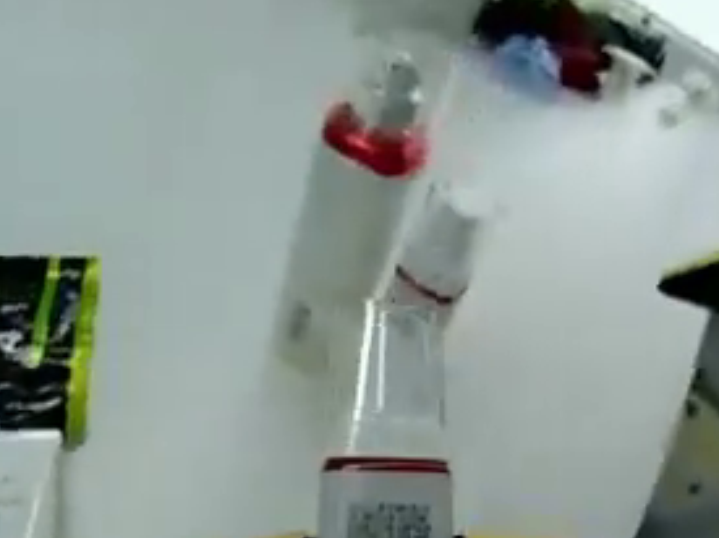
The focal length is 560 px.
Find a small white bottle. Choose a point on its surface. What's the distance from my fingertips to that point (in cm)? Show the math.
Where the fingertips would meet: pixel (351, 514), depth ~ 12.4 cm
Small white bottle: pixel (372, 152), depth ~ 20.2 cm
Ahead = object depth - fingertip depth = 20.2 - 12.4 = 7.8 cm
Right of the fingertips ~ 0.6 cm
Down from the fingertips ~ -10.6 cm
Straight-line distance = sqrt(ahead**2 + right**2 + down**2) = sqrt(7.8**2 + 0.6**2 + (-10.6)**2) = 13.2 cm
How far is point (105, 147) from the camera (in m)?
0.371
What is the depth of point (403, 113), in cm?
19.8
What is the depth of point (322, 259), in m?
0.236
